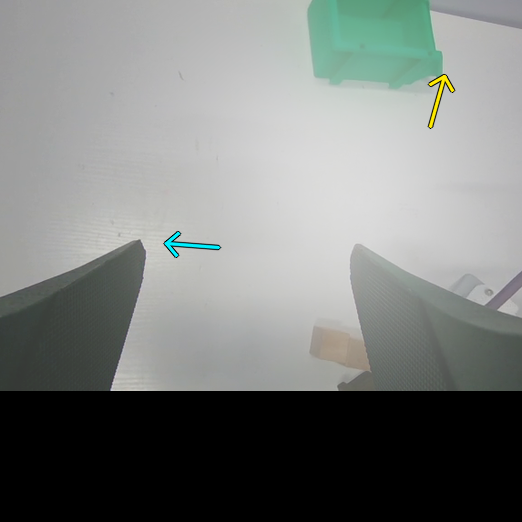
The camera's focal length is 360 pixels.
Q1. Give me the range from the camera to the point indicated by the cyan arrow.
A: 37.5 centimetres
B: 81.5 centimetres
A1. A

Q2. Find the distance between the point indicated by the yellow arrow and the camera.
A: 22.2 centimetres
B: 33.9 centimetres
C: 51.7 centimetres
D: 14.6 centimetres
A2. C

